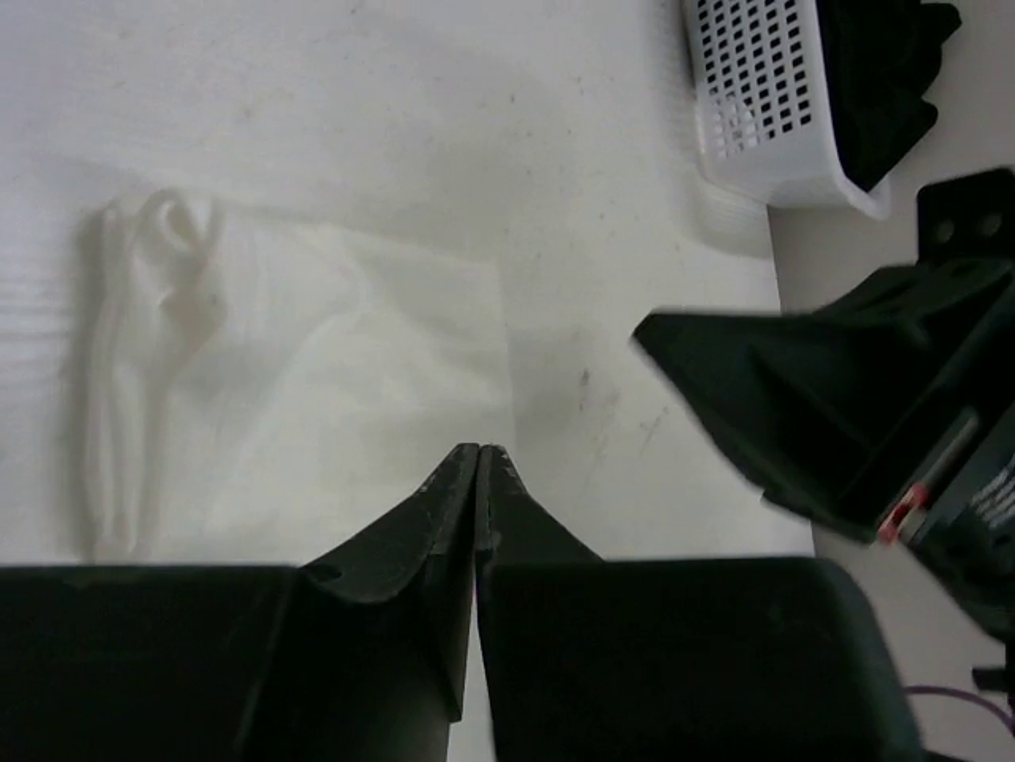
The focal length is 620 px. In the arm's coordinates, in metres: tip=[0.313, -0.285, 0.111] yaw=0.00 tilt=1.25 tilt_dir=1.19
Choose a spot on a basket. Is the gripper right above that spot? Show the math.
Basket: pixel (766, 134)
Spot straight below the gripper: (268, 475)
Offset right in the picture: about 0.340 m
Offset up in the picture: about 0.269 m
Picture right, in the arm's axes = (cos(yaw), sin(yaw)) = (cos(0.00), sin(0.00)) = (1.000, 0.000)
Picture up, in the arm's axes = (-sin(yaw), cos(yaw)) = (0.000, 1.000)
Move = offset right * picture right + offset up * picture up = 0.340 * (1.000, 0.000) + 0.269 * (0.000, 1.000) = (0.340, 0.269) m
Goal = tip + move = (0.313, -0.285) + (0.340, 0.269) = (0.653, -0.016) m
Distance to move = sqrt(0.340^2 + 0.269^2) = 0.434 m
Lined up (within 0.02 m)? 0.434 >= 0.02, so no
